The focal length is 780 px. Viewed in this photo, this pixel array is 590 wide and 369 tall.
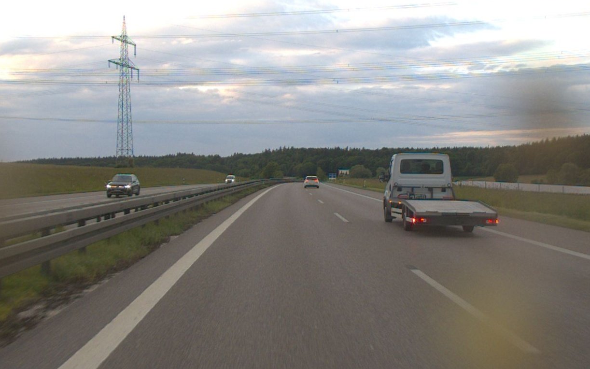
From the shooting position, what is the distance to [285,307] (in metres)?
8.97

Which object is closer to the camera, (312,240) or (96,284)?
(96,284)

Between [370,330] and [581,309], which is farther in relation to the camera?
[581,309]

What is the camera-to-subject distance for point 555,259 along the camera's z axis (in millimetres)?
14732

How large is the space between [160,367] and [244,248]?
392 inches

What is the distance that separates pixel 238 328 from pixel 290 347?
0.94 meters

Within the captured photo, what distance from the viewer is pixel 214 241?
17.4 metres

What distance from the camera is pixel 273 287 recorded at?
34.9 feet

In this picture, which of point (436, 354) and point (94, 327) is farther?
point (94, 327)

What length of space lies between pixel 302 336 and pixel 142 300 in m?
2.68

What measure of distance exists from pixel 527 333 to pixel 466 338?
2.39 feet

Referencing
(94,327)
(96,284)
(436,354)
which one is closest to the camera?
(436,354)

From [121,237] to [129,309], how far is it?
6499 millimetres

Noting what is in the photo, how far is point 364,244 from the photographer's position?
56.8 feet

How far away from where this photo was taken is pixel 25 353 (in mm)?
6585

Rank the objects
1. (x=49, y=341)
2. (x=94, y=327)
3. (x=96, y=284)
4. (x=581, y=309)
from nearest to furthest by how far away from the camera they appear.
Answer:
(x=49, y=341) → (x=94, y=327) → (x=581, y=309) → (x=96, y=284)

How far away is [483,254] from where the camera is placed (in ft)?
50.3

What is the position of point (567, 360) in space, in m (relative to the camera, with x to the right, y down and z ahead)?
(2.29, 1.41, 6.60)

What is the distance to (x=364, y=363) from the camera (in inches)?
251

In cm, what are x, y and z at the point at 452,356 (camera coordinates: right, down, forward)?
(132, 138, 659)

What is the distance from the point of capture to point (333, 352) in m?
6.79

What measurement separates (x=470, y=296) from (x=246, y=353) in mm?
4242

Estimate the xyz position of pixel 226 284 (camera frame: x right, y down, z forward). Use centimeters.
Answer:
(-94, 131, 1081)
